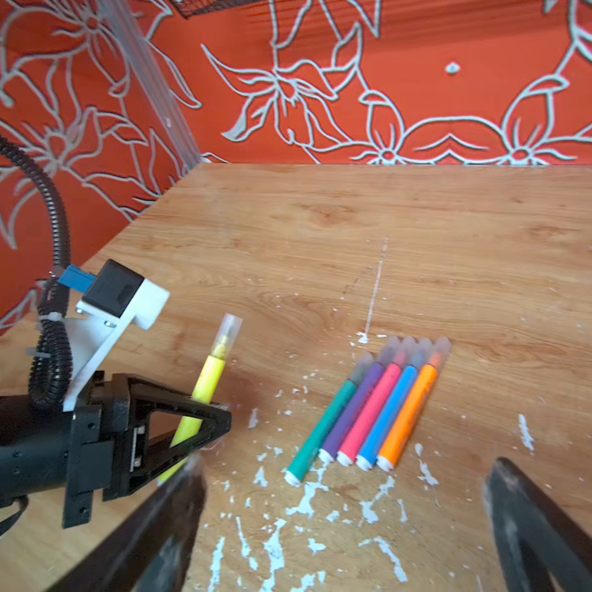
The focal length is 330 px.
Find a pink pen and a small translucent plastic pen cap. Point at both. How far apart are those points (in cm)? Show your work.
Pink pen: pixel (358, 432), depth ≈ 29.6 cm
Small translucent plastic pen cap: pixel (441, 350), depth ≈ 33.6 cm
Difference in the image plane ≈ 10.5 cm
Depth difference = 33.6 - 29.6 = 4.0 cm
Distance = √(difference in the image plane² + depth difference²) = √(10.5² + 4.0²) = 11.2 cm
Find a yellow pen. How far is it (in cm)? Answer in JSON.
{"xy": [187, 428], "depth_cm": 25.5}
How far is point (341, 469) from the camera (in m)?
0.291
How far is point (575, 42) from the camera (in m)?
0.441
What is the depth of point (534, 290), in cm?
37.4
